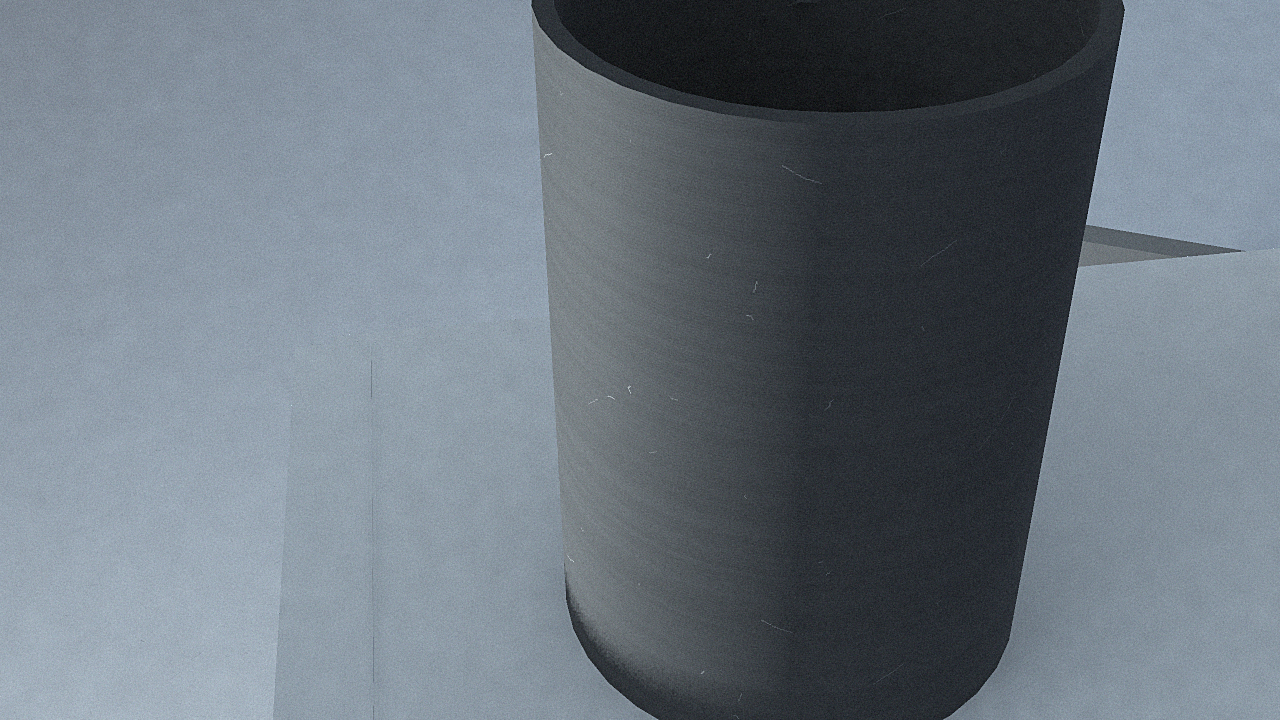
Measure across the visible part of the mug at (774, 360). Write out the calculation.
Actual size ≈ 7.4 cm
Endpoints: (552, 360), (1060, 360)
Size in pixels = 1060 - 552 = 508 px
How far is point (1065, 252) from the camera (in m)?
0.209
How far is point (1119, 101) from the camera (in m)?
2.981
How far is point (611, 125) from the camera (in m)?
0.193
